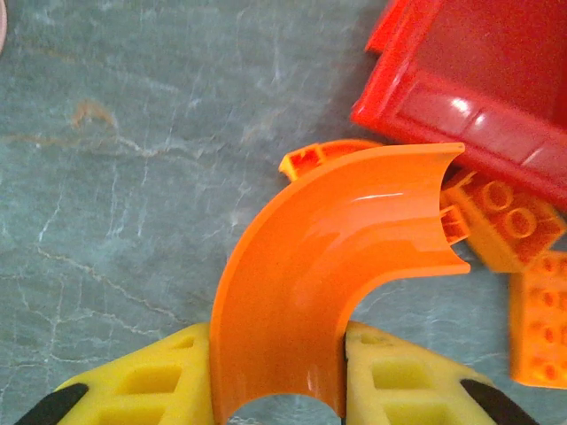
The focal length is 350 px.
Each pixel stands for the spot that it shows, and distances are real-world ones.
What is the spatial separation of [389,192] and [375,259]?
1.8 centimetres

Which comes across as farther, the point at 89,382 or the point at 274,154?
the point at 274,154

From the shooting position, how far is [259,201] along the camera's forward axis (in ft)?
0.526

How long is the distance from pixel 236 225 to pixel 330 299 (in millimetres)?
78

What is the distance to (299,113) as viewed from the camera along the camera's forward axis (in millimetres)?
170

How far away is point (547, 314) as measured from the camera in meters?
0.162

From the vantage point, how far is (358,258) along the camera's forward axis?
0.295ft

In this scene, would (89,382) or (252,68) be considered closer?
(89,382)

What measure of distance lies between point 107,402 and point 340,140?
12.9 cm

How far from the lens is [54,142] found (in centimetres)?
15.1

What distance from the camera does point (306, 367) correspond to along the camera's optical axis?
0.299 feet

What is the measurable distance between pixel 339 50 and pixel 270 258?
13.8 centimetres

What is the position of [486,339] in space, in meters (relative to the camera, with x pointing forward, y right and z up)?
(0.167, 0.101, -0.061)

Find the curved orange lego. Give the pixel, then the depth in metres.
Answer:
(328, 257), 0.090 metres

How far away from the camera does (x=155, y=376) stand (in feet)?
0.227

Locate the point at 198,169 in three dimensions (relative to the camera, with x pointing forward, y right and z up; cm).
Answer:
(15.9, -3.7, 2.0)

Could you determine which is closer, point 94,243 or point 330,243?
point 330,243

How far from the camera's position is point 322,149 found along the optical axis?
0.151 m
